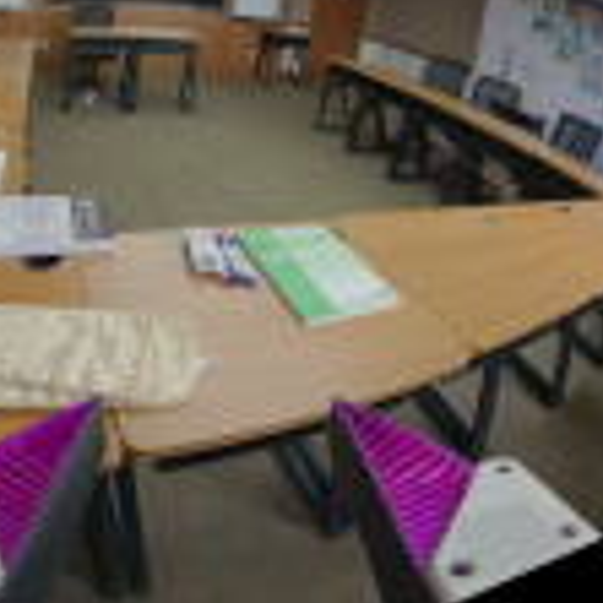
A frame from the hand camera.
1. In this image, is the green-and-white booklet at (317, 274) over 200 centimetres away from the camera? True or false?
False.
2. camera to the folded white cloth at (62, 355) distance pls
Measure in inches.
Roughly 21.9 inches from the viewpoint.
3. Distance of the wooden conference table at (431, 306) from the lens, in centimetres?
I'd estimate 90.3 centimetres.
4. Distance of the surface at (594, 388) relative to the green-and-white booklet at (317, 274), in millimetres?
Estimated: 1955 millimetres.
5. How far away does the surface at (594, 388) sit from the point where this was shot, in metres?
The camera is 2.043 metres from the surface at (594, 388).
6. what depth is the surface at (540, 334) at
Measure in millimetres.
About 981 millimetres.
